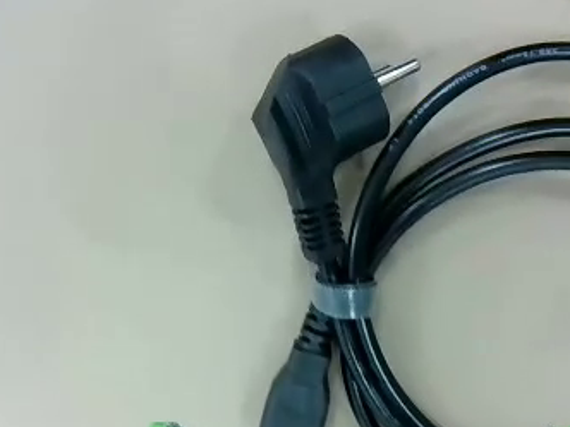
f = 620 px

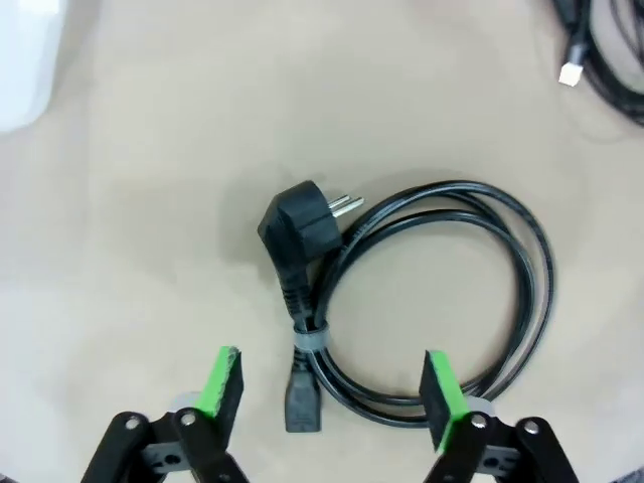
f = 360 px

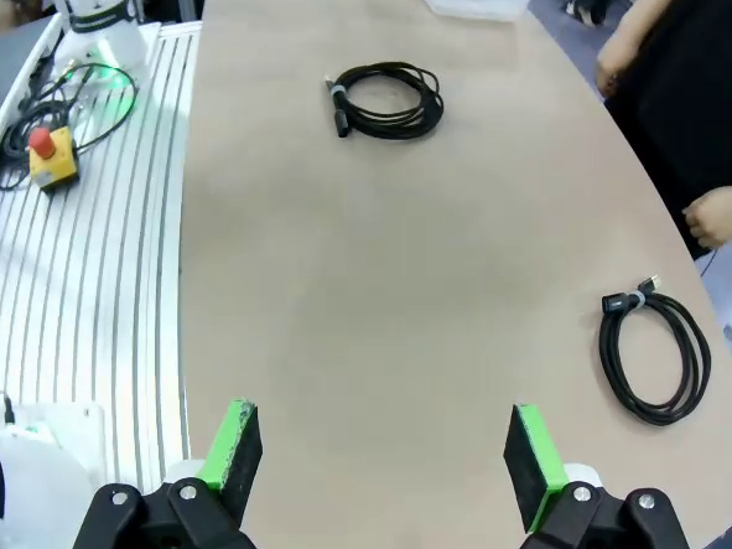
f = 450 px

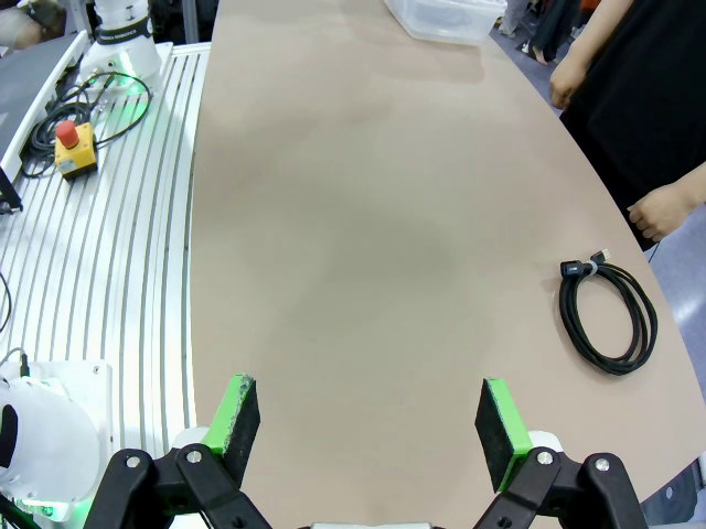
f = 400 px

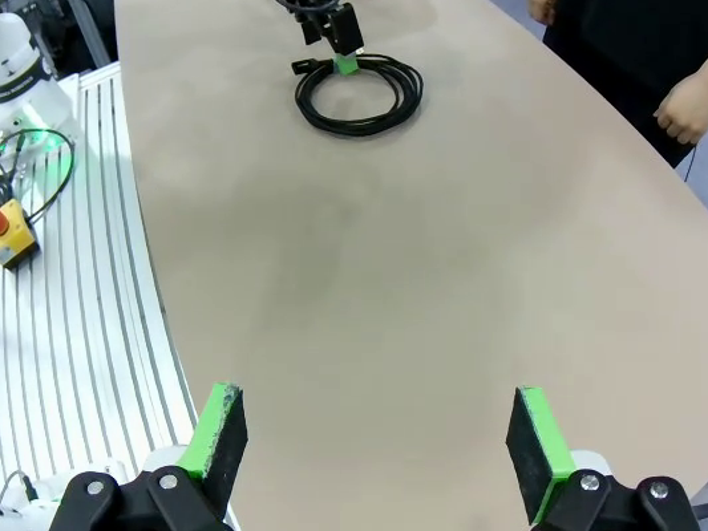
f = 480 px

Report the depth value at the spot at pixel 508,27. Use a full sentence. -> The range from the camera to the spot at pixel 508,27 is 657 millimetres.
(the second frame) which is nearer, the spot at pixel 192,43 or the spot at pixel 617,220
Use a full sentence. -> In the depth comparison of the spot at pixel 192,43 and the spot at pixel 617,220, the closer one is the spot at pixel 192,43.
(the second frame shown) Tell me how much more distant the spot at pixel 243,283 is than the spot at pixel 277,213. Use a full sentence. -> The range offset of the spot at pixel 243,283 beyond the spot at pixel 277,213 is 38 millimetres.
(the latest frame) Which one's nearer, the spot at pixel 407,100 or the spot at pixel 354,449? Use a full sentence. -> Of the spot at pixel 354,449 and the spot at pixel 407,100, the one nearer the lens is the spot at pixel 354,449.
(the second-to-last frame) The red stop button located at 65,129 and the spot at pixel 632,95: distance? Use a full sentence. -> The red stop button located at 65,129 and the spot at pixel 632,95 sit about 1044 millimetres from each other.
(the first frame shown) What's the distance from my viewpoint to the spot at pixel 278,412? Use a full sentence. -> The estimated depth of the spot at pixel 278,412 from the camera is 212 millimetres.
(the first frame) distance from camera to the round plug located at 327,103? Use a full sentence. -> Looking through the camera, the round plug located at 327,103 is about 184 millimetres away.
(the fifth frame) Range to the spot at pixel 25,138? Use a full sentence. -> Relative to the camera, the spot at pixel 25,138 sits at a depth of 738 millimetres.
